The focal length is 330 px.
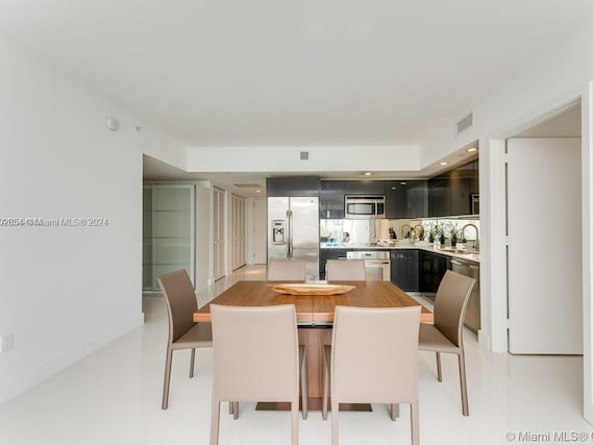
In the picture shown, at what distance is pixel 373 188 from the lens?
589 cm

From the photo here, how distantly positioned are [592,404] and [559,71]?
2.20 meters

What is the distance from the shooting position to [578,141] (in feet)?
9.95

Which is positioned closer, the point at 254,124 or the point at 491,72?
the point at 491,72

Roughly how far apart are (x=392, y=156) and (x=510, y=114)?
2.44 m

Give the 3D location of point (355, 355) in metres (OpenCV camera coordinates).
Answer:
(0.29, 0.65, 1.59)

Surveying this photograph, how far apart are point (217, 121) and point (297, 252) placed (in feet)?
8.61

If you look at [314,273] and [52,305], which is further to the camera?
[314,273]

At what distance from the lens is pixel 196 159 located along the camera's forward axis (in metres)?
5.39

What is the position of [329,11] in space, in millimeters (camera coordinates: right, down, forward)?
(206, -1283, 1984)

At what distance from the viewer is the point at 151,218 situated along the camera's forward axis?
20.4 ft

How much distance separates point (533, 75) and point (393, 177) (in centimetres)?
340

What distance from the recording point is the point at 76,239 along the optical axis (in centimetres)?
306

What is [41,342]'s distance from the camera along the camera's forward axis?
2.68 meters

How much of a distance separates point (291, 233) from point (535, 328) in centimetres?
367

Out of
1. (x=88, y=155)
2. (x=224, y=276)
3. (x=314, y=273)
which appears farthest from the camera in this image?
(x=224, y=276)

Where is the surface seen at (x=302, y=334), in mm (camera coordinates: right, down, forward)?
(46, 766, 2242)

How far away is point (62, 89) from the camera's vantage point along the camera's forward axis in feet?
9.49

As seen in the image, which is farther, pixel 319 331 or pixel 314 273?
pixel 314 273

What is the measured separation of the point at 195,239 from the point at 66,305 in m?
3.27

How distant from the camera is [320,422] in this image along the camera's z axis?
6.71 feet

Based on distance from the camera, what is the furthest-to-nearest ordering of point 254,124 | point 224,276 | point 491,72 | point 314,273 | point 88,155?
point 224,276 > point 314,273 > point 254,124 > point 88,155 > point 491,72

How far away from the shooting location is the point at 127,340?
11.7 feet
